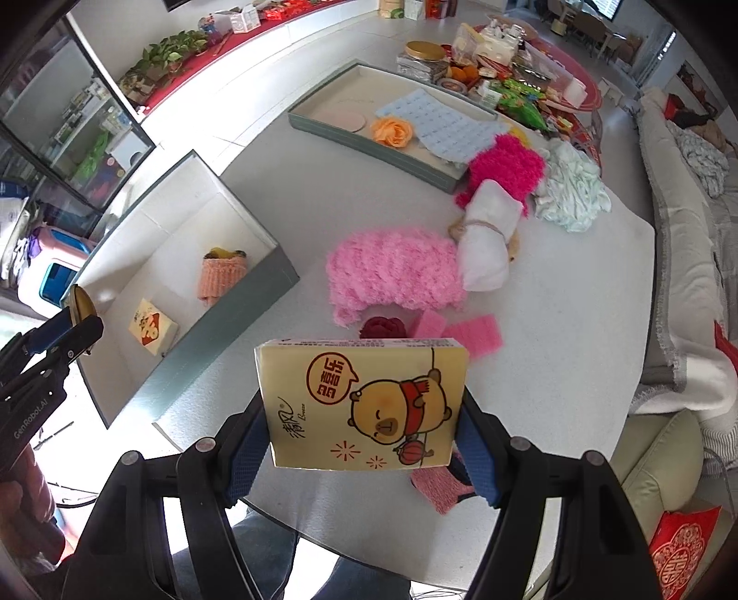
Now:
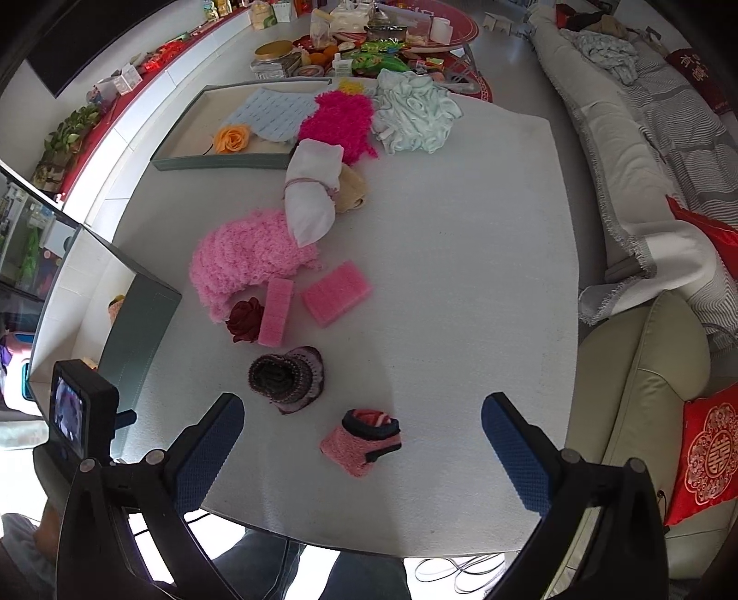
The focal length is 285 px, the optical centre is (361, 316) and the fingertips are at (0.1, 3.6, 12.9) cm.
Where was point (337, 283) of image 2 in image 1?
[478, 333]
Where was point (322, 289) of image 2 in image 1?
[463, 333]
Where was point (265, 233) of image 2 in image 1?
[436, 262]
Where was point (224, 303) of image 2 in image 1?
[358, 310]
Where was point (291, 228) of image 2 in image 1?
[464, 268]
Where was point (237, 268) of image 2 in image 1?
[399, 286]
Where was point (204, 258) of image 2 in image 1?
[363, 260]
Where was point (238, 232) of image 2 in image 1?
[411, 249]
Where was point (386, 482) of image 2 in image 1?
[448, 519]
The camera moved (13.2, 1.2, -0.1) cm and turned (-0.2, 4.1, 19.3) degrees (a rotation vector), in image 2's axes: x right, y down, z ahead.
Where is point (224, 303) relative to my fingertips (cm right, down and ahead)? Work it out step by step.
Same point in image 1: (358, 310)
Lens distortion: too large to triangulate
Estimated depth ≈ 30.8 cm
Right of the camera ≈ -16.1 cm
Down from the camera ≈ -1.5 cm
Offset = (right, down, depth) - fingertips = (-16.1, -1.5, 30.8) - (0.1, 3.6, 12.9) = (-16.2, -5.1, 17.9) cm
Between the fingers? no
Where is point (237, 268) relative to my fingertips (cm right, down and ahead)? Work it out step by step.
Same point in image 1: (399, 286)
Lens distortion: too large to triangulate
Estimated depth ≈ 26.7 cm
Right of the camera ≈ -12.6 cm
Down from the camera ≈ -4.8 cm
Offset = (right, down, depth) - fingertips = (-12.6, -4.8, 26.7) - (0.1, 3.6, 12.9) = (-12.7, -8.4, 13.8) cm
Between the fingers? no
